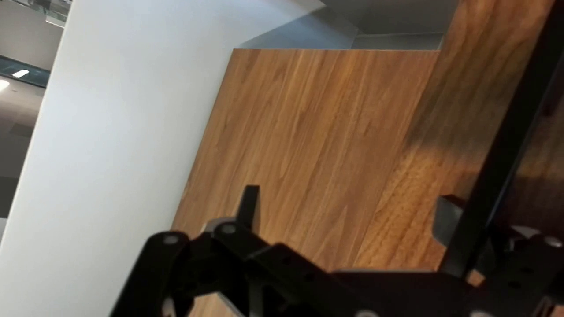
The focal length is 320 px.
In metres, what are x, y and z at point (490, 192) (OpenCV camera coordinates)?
(0.075, 0.012, 0.119)

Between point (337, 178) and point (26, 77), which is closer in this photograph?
point (337, 178)

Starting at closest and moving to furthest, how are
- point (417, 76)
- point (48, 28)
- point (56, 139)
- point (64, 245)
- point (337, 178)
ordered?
1. point (417, 76)
2. point (337, 178)
3. point (56, 139)
4. point (64, 245)
5. point (48, 28)

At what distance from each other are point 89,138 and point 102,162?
5.4cm

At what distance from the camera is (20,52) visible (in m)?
5.463

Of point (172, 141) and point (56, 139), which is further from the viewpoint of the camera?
point (172, 141)

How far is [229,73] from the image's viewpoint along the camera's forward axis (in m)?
0.718

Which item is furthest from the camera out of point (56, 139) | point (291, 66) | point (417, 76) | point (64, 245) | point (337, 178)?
point (64, 245)

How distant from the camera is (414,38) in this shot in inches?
30.83

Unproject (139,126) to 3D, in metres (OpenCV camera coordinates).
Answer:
(-0.309, -0.071, 0.687)

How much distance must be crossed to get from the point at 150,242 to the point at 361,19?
821 mm

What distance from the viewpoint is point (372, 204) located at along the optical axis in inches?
13.60

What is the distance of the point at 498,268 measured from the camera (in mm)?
88

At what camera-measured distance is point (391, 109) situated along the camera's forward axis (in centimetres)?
35.3

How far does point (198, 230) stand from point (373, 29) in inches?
25.57

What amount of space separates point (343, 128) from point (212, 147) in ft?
1.219

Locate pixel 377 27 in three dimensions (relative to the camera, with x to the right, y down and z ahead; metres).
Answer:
(0.230, -0.331, 0.806)

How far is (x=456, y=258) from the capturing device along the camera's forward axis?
0.411 ft

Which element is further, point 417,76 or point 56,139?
point 56,139

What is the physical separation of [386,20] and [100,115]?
0.652 meters

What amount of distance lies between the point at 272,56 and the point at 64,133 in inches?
16.75

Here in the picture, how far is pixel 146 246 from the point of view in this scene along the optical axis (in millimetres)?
104

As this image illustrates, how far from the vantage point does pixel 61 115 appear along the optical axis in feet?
2.008
